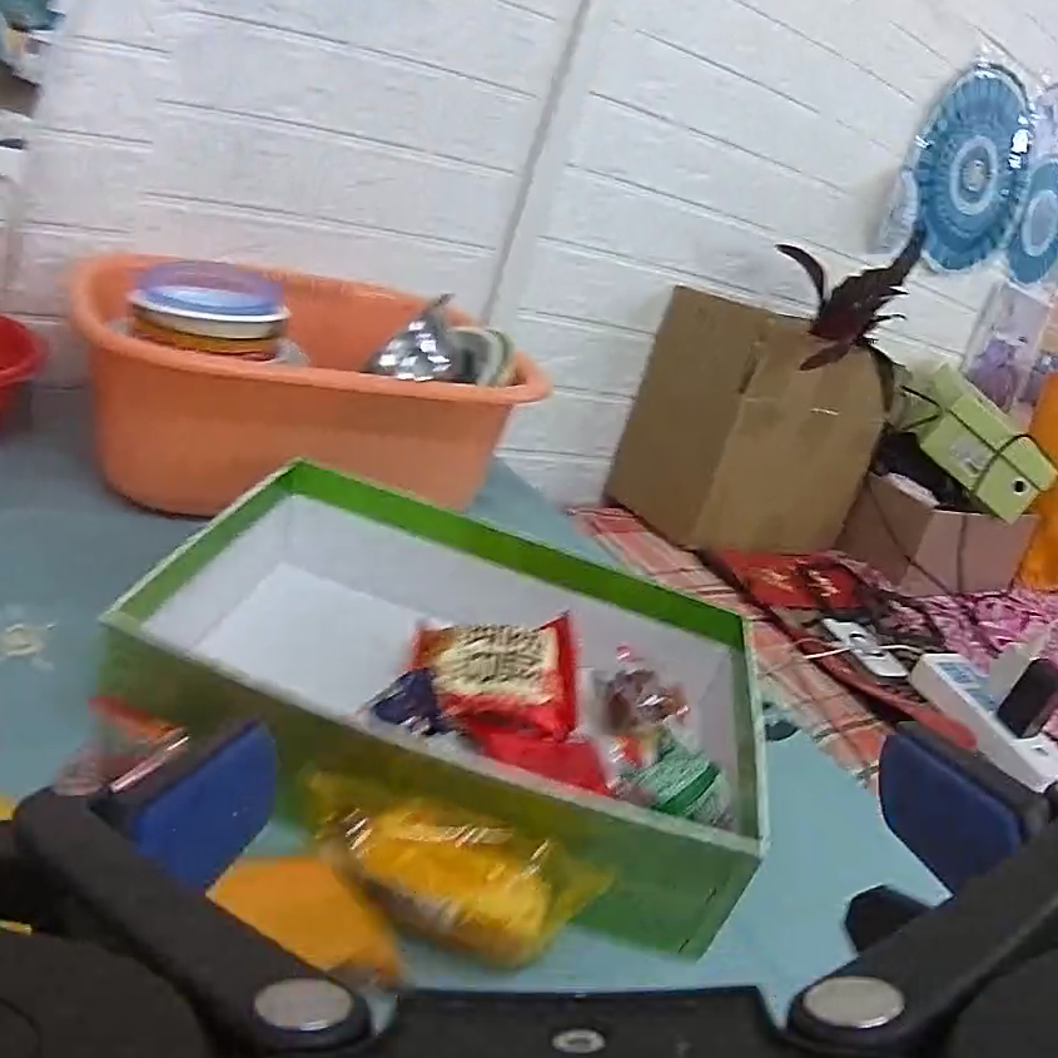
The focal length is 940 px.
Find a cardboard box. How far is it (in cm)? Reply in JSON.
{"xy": [740, 447], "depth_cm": 92.5}
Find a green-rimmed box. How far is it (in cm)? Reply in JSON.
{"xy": [288, 611], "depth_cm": 49.7}
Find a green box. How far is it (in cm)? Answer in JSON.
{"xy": [969, 436], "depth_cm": 104.1}
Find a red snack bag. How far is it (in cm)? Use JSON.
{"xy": [503, 679], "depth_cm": 42.9}
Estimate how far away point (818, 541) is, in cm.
106.3
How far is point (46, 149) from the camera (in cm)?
58.3
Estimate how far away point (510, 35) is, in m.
0.744
